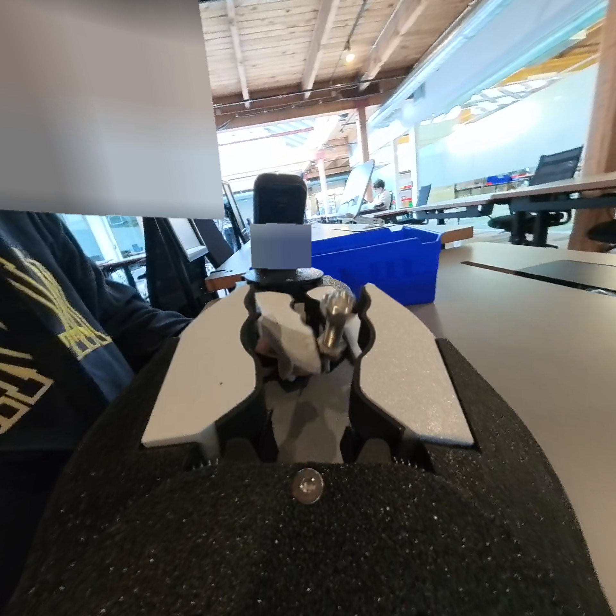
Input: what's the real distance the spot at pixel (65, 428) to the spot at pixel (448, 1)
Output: The distance of the spot at pixel (65, 428) from the spot at pixel (448, 1) is about 610 centimetres.
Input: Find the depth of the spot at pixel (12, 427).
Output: From the lens, the spot at pixel (12, 427) is about 14 centimetres away.
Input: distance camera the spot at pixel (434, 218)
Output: The camera is separated from the spot at pixel (434, 218) by 276 centimetres.
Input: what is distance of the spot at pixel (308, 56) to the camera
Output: Relative to the camera, the spot at pixel (308, 56) sits at a depth of 424 centimetres.
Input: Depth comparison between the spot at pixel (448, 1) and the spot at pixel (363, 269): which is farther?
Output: Of the pair the spot at pixel (448, 1) and the spot at pixel (363, 269), the one farther out is the spot at pixel (448, 1).
